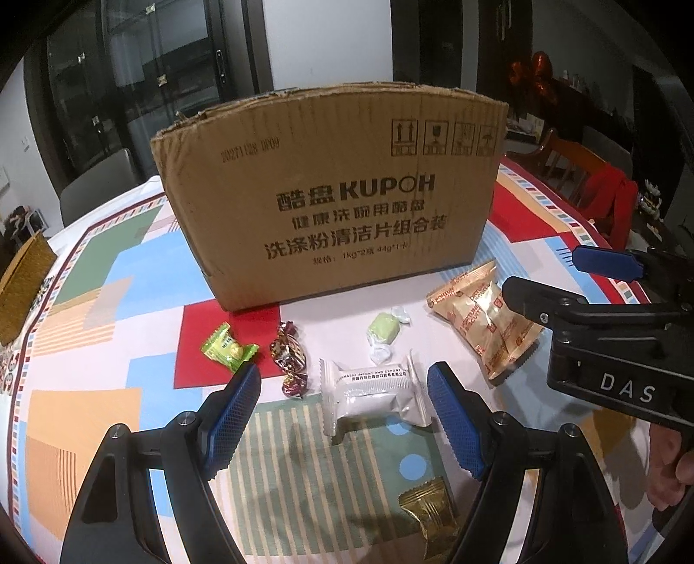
Quick one: point (x=333, y=102) nearer the lens than point (x=547, y=227)? yep
Quick check: how far is point (x=547, y=227) from point (x=299, y=353)? Round it. Reply in plain English. The 3D distance between point (x=547, y=227) and point (x=299, y=353) comes to 35 centimeters.
Along the viewing direction, how far away is point (x=192, y=252)? Round it. Reply in plain English. Looking through the camera, point (x=192, y=252) is about 16 centimeters away.
Which has the larger depth value, point (x=299, y=353) or point (x=167, y=454)? Reply in plain English. Ranking point (x=299, y=353) and point (x=167, y=454) by depth, the farther comes out as point (x=299, y=353).
